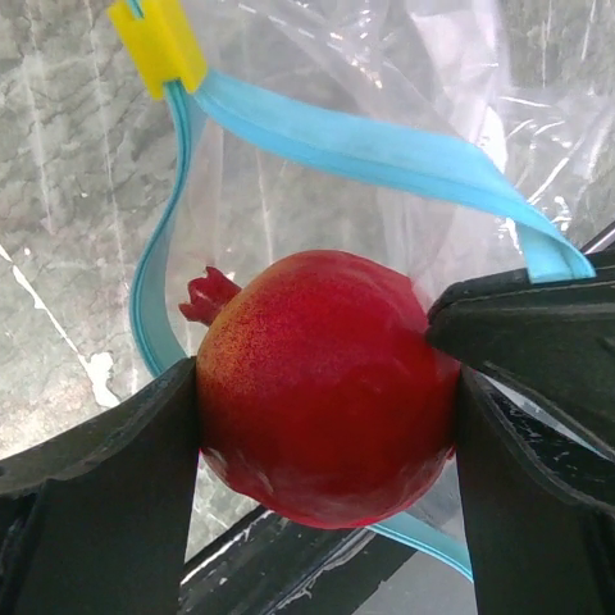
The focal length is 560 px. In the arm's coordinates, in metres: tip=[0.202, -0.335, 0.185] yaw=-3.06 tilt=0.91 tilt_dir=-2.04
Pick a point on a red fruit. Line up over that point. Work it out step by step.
Red fruit: at (327, 381)
Spot straight below the gripper: (336, 375)
Gap right in the image ≈ -0.018 m
Gap up in the image ≈ 0.006 m
Image right, in the arm's axes = (cos(yaw), sin(yaw)) = (cos(-3.06), sin(-3.06)) = (-0.997, -0.082)
Image up, in the arm's axes = (-sin(yaw), cos(yaw)) = (0.082, -0.997)
Move = gap right × image right + gap up × image up = -0.018 × (-0.997, -0.082) + 0.006 × (0.082, -0.997) = (0.018, -0.005) m
Goal = tip + move = (0.202, -0.335) + (0.018, -0.005) = (0.220, -0.340) m
Distance to move = √(0.018² + (-0.005)²) = 0.019 m
Already lined up (within 0.02 m)? 0.019 < 0.02, so yes
